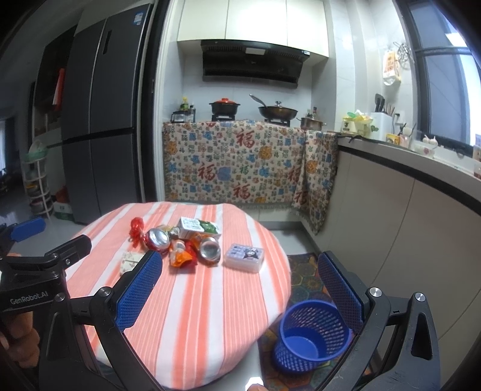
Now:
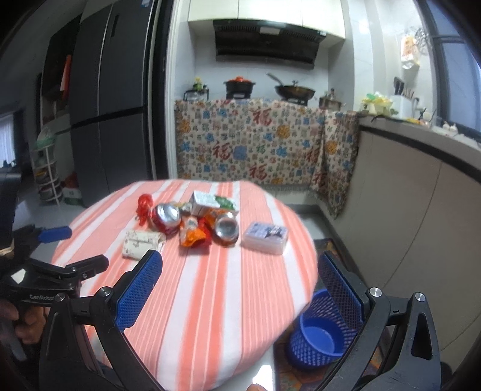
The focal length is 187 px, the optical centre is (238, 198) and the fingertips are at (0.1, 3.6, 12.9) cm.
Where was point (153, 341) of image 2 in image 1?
[151, 345]
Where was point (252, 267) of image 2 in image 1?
[232, 283]
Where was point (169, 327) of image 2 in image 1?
[164, 332]
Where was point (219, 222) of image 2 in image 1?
[203, 245]
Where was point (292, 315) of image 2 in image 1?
[266, 323]
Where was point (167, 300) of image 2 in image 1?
[161, 310]
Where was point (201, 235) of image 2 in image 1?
[188, 256]
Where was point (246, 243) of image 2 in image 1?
[227, 263]
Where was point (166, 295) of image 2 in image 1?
[160, 306]
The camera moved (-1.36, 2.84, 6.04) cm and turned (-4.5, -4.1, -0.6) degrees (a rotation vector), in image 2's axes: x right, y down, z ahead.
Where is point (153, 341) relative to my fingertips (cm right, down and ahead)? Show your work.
In image 1: (151, 345)
Lens distortion: too large to triangulate
Estimated depth ≈ 18.3 cm
Right of the camera ≈ -12.0 cm
Down from the camera ≈ 20.2 cm
From the fingertips = (right, down, depth) − fingertips = (-12.0, 20.2, 18.3) − (0.1, 3.6, 12.9) = (-12.1, 16.6, 5.4) cm
If I closed now, would that point be between the fingertips? no
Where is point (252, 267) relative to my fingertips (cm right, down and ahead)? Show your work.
In image 1: (232, 283)
Lens distortion: small
With the camera's turn undone = (232, 283) rotated by (4.5, 4.1, 0.6) degrees = (245, 266)
Shift in x = 245 − 252 = -7 px, too small to triangulate
Estimated depth ≈ 34.0 cm
Right of the camera ≈ 2.7 cm
Down from the camera ≈ 13.2 cm
From the fingertips = (right, down, depth) − fingertips = (2.7, 13.2, 34.0) − (0.1, 3.6, 12.9) = (2.6, 9.6, 21.1) cm
If I closed now, would that point be between the fingertips? no
